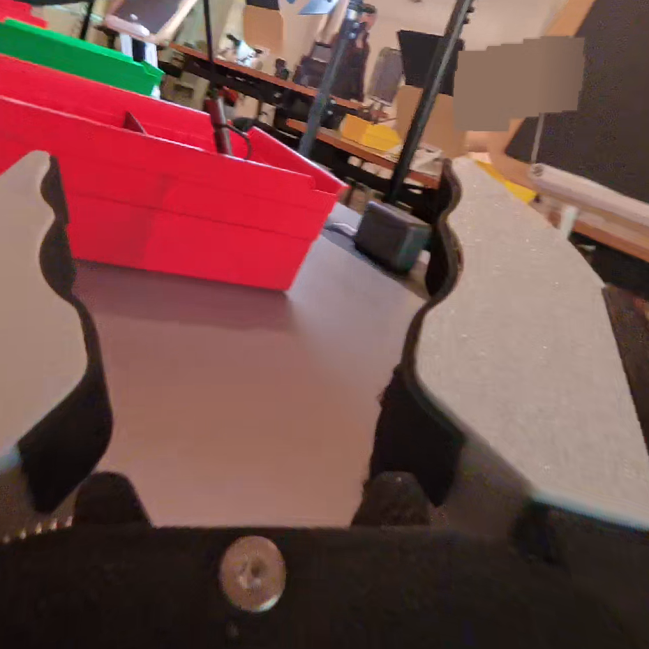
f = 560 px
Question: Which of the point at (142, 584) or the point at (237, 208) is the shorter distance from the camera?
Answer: The point at (142, 584).

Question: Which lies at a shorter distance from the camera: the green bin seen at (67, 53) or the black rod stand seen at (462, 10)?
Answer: The green bin.

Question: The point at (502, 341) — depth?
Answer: 8.5 centimeters.

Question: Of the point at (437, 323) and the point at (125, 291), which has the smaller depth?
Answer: The point at (437, 323).

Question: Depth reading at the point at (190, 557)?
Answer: 5.6 centimeters.

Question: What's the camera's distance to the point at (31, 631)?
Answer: 5.1 centimeters.

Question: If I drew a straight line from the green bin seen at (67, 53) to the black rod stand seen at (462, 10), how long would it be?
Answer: 125.7 centimeters.

